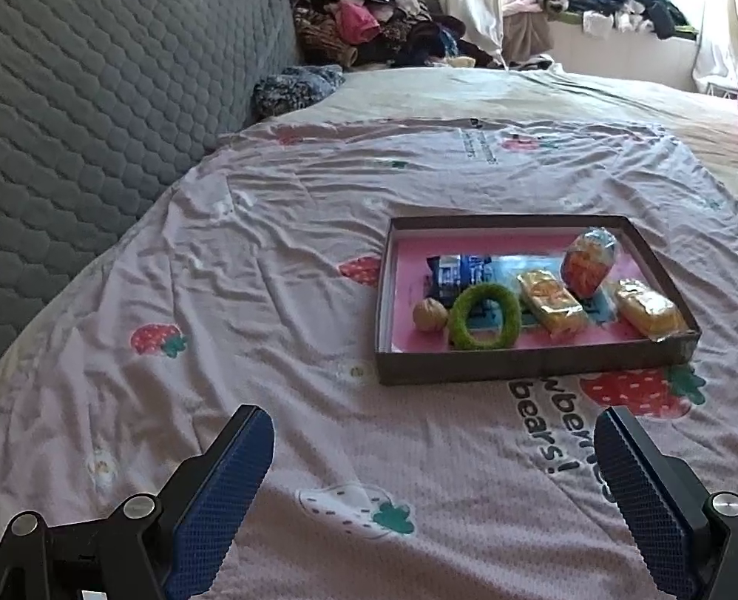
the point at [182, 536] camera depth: 2.8 in
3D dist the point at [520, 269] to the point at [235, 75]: 39.8 in
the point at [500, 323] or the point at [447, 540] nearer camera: the point at [447, 540]
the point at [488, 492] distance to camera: 11.3 in
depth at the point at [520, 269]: 19.3 in
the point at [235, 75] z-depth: 43.9 in
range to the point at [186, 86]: 35.5 in
